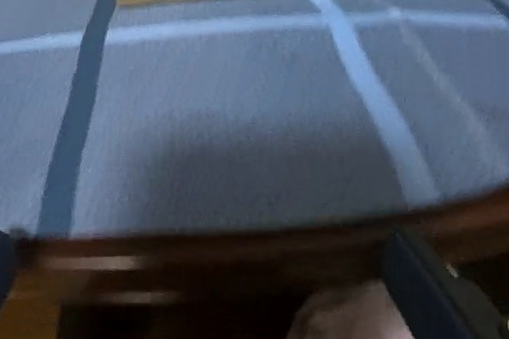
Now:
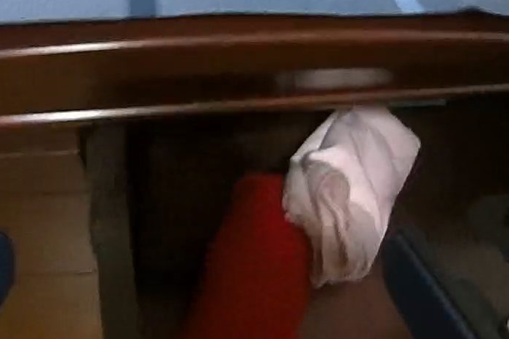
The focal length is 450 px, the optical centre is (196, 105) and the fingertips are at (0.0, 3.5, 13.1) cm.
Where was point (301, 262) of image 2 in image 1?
out of view
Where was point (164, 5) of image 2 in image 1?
[80, 217]
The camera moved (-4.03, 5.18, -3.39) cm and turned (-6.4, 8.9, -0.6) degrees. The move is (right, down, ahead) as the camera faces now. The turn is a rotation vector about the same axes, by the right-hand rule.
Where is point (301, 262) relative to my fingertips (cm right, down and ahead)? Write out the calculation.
Same point in image 1: out of view, so can't triangulate
Depth ~ 20.8 cm
Right of the camera ~ 5.2 cm
Down from the camera ~ 7.7 cm
From the fingertips = (right, down, depth) - fingertips = (5.2, 7.7, 20.8) - (0.0, 3.5, 13.1) = (5.2, 4.2, 7.7) cm
If I closed now, would that point be between the fingertips? no
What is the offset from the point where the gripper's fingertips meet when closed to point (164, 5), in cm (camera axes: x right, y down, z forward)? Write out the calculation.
Same point in image 1: (80, 217)
Lens distortion: small
With the camera's turn undone = (80, 217) rotated by (6.4, -8.9, 0.6) degrees = (4, 168)
Parallax in y = 168 - 5 = 163 px
Pixels from centre = 168 - 105 = 63 px
Depth = (focal length * move down - pixels from centre * move ahead) / parallax = (450 * 5.18 - 63 * (-3.39)) / 163 = (2331 - (-213.57)) / 163 = 2544.57 / 163 = 15.6 cm
Right of the camera = (x - centre x) * depth / focal length = (164 - 196) * 15.6 / 450 = -1.1 cm
Down from the camera = (y - centre y) * depth / focal length = (5 - 105) * 15.6 / 450 = -3.5 cm
From the fingertips = (right, down, depth) - fingertips = (-1.1, -3.5, 15.6) - (0.0, 3.5, 13.1) = (-1.1, -7.0, 2.5) cm
If I closed now, would that point be between the fingertips? no
